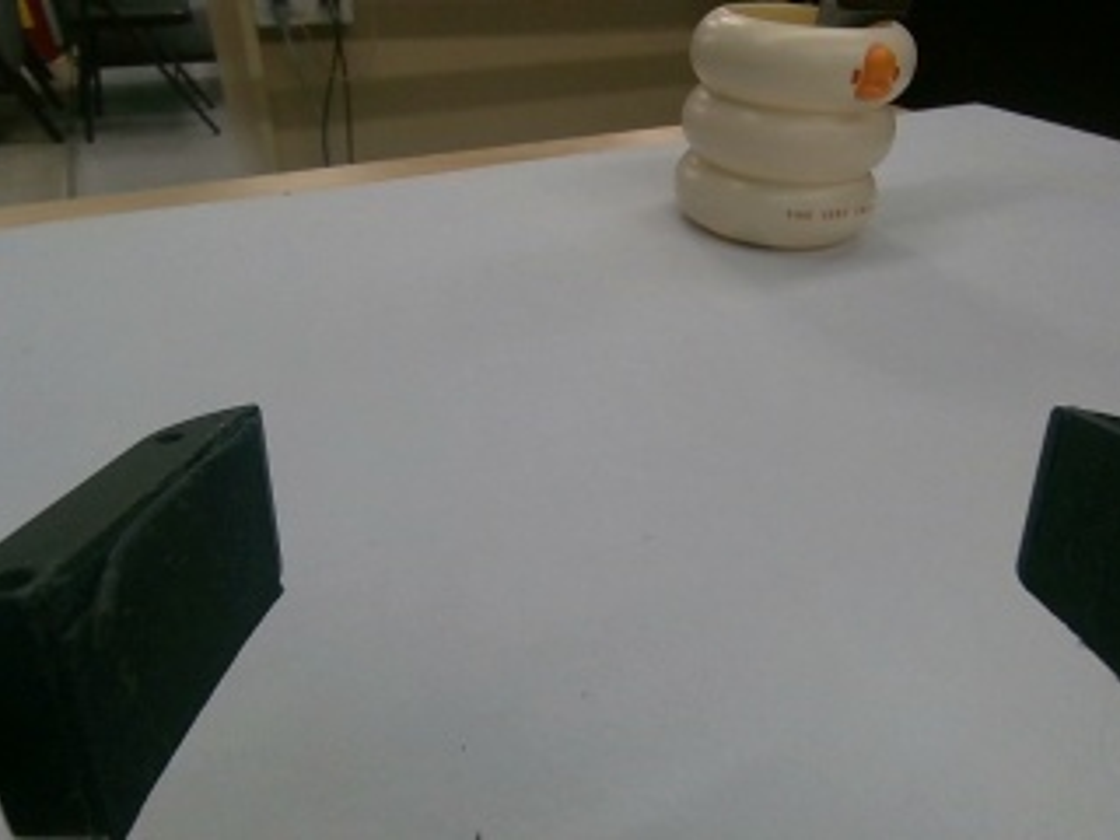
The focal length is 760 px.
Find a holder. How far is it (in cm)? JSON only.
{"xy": [789, 124], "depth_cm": 33.9}
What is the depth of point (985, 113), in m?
0.632
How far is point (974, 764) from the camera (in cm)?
15.6
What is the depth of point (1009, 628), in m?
0.186
